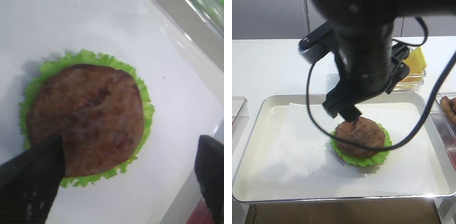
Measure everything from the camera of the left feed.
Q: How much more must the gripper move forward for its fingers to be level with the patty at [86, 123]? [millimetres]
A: approximately 41 mm
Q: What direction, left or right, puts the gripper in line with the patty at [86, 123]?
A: left
